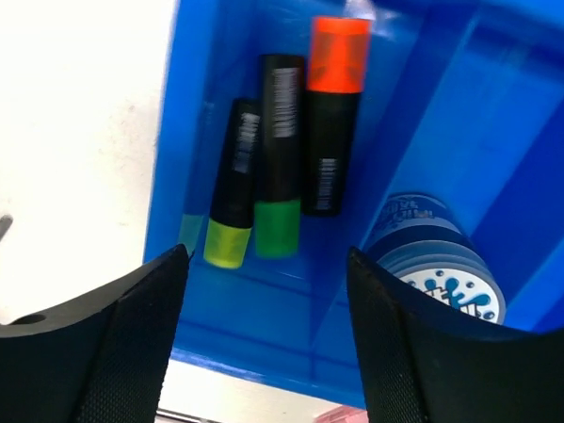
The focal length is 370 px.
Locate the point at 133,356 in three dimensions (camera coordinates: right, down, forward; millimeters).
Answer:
(-39, 38, 95)

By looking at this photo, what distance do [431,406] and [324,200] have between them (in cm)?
14.9

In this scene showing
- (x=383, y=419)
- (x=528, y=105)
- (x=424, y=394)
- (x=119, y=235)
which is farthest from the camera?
(x=119, y=235)

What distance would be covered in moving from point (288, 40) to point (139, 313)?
147mm

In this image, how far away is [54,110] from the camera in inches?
8.46

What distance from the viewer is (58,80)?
206mm

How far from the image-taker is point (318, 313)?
0.215 metres

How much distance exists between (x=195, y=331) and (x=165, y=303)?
84 millimetres

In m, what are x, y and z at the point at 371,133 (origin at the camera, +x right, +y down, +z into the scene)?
(0.049, -0.043, 0.204)

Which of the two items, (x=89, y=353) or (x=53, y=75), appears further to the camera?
(x=53, y=75)

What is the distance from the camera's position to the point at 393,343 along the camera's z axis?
8.8 cm

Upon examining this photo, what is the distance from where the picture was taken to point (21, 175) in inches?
9.40

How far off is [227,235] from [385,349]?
0.145 m

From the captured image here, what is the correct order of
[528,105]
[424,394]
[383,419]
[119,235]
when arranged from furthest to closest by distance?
[119,235] → [528,105] → [383,419] → [424,394]

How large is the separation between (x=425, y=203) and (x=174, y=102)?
0.481ft

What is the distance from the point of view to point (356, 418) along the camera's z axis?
325 mm

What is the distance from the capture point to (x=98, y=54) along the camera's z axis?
197 mm

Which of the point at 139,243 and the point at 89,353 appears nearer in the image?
the point at 89,353

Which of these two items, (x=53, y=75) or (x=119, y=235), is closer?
(x=53, y=75)

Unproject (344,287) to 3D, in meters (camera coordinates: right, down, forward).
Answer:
(0.032, 0.039, 0.188)

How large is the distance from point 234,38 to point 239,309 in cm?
14.7

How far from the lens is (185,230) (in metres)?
0.168

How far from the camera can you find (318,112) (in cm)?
18.5
